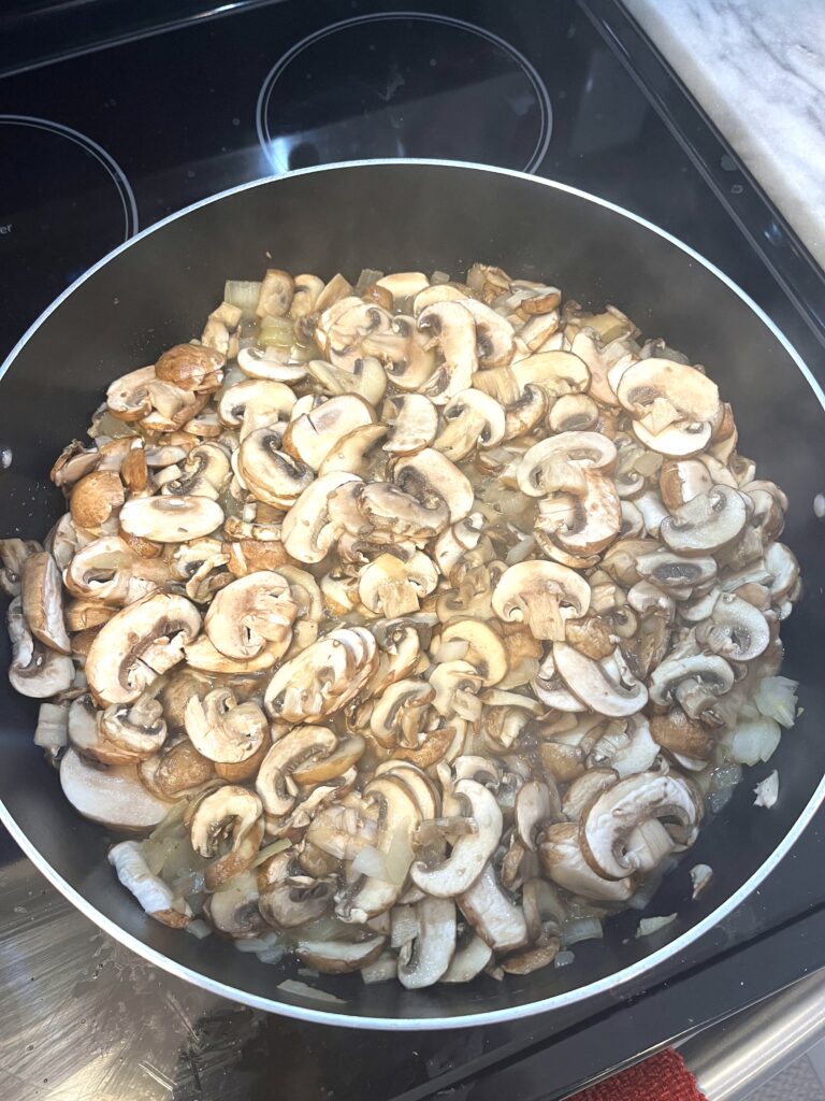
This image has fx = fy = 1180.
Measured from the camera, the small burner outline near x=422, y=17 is 0.60 metres away.
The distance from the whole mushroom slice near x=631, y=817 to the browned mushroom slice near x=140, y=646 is 0.20 metres.
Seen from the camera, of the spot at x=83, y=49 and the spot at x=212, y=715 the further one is the spot at x=83, y=49.
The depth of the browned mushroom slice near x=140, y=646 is 0.47 metres.
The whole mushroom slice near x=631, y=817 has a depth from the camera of 0.43 metres.
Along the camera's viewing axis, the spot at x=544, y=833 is 0.44 metres out.
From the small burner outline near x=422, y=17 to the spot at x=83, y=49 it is 0.17 metres.
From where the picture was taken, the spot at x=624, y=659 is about 0.47 metres away.
